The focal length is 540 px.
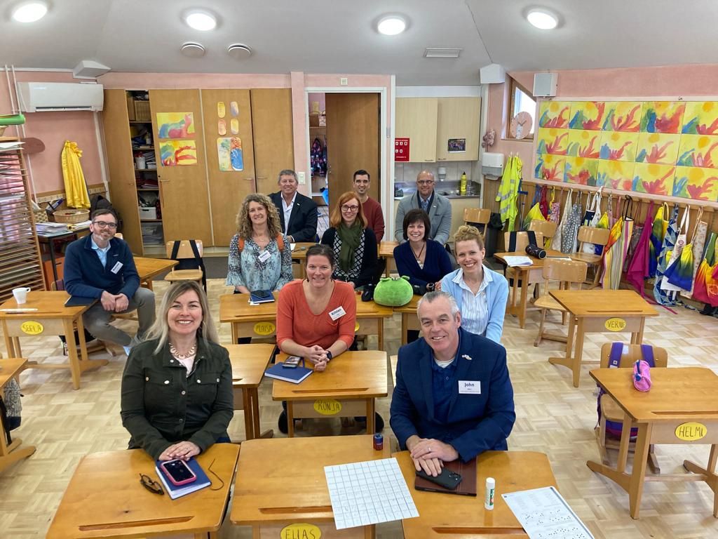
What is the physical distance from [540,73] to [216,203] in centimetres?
509

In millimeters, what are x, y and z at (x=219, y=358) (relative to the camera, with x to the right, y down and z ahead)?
(-668, 429, 2592)

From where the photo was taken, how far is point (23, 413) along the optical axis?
13.6ft

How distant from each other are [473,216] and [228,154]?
12.4ft

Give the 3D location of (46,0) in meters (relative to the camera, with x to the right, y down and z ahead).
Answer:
(-3.23, -2.78, 5.59)

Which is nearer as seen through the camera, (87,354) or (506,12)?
(87,354)

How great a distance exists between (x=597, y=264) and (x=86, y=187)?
688cm

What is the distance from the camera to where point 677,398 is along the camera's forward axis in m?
2.88

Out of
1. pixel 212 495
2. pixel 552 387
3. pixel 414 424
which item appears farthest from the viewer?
pixel 552 387

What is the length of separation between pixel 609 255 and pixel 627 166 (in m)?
1.12

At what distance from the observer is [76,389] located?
451 centimetres

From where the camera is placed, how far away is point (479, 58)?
7871mm

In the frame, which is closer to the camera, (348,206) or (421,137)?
(348,206)

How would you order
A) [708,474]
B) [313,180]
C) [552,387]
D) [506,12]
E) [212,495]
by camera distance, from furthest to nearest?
1. [313,180]
2. [506,12]
3. [552,387]
4. [708,474]
5. [212,495]

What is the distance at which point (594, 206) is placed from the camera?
693 centimetres

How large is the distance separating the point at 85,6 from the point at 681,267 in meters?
7.27

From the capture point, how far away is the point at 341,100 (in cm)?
875

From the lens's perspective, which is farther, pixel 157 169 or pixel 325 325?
pixel 157 169

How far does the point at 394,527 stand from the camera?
2.96m

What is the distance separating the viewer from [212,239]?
854 centimetres

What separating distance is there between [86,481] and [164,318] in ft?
2.44

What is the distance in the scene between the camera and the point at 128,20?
6.60 metres

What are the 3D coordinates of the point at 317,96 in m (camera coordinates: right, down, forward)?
(-0.75, -3.11, 9.72)
